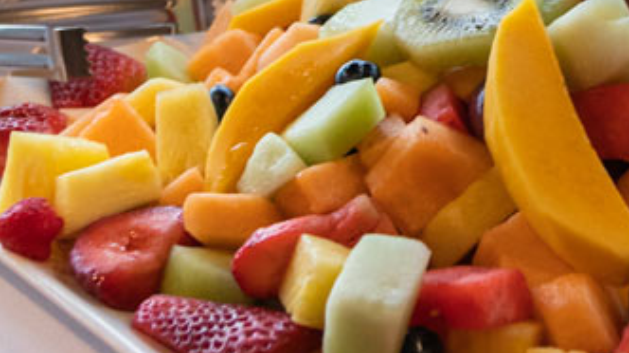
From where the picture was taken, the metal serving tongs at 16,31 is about 102.4 centimeters away.
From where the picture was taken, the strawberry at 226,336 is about 78.5 centimeters away.
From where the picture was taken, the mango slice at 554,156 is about 80.7 centimeters away.
